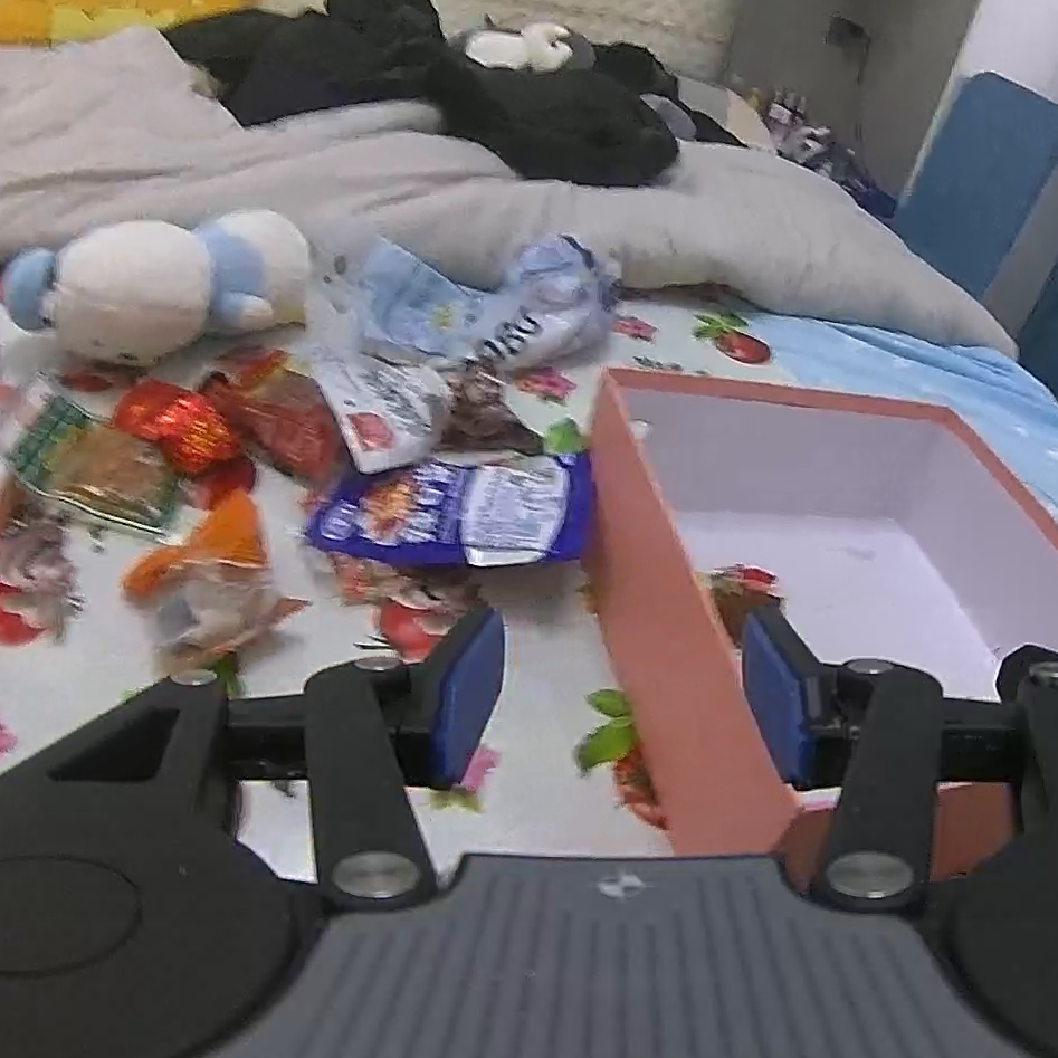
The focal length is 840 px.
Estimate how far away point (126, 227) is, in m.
0.545
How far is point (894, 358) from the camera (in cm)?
100.0
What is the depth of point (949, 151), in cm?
190.1
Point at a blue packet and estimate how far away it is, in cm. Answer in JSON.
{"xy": [431, 514], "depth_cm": 51.7}
